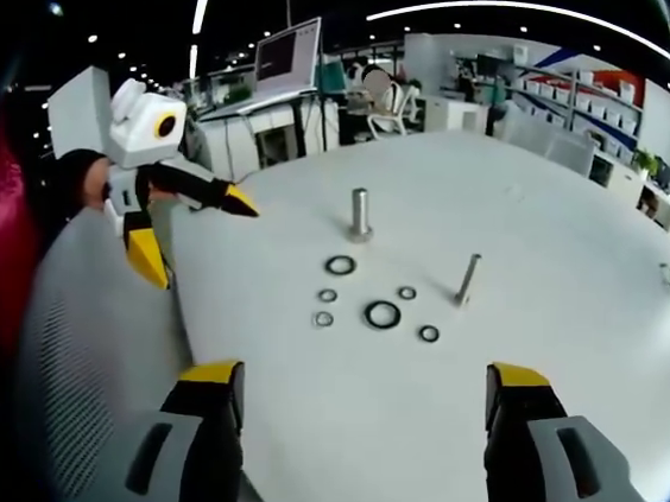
Let me know the depth of pixel (415, 286). Give it in cm.
about 24.9 centimetres
Straight-line distance, pixel (284, 196) to pixel (390, 199) (cm)?
about 18.5 centimetres
Between pixel (512, 224) and pixel (491, 108), which is nearer the lens?
pixel (512, 224)
